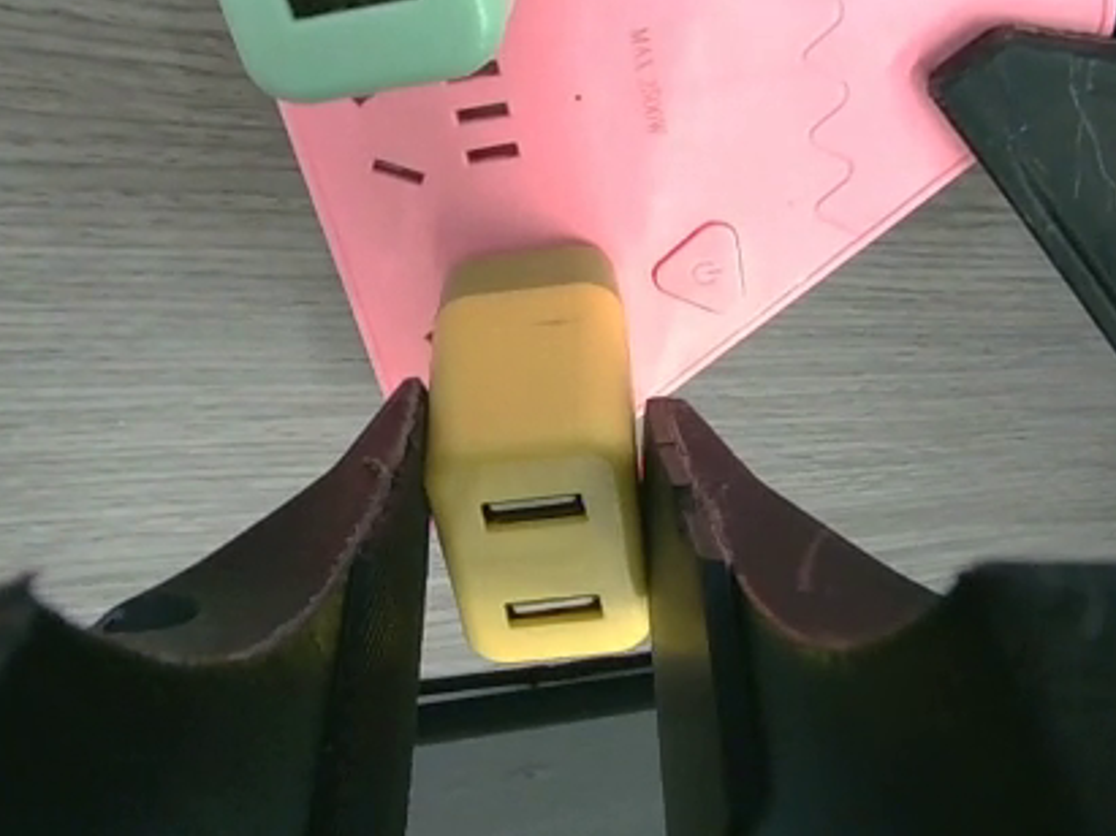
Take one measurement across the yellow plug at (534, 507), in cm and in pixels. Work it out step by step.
True size ≈ 5.6 cm
Edge pixels: (516, 253), (545, 659)
Size in pixels = √((545 − 516)² + (659 − 253)²) = 407 px
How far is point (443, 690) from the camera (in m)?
0.25
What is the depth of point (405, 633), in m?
0.11
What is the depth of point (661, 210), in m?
0.15
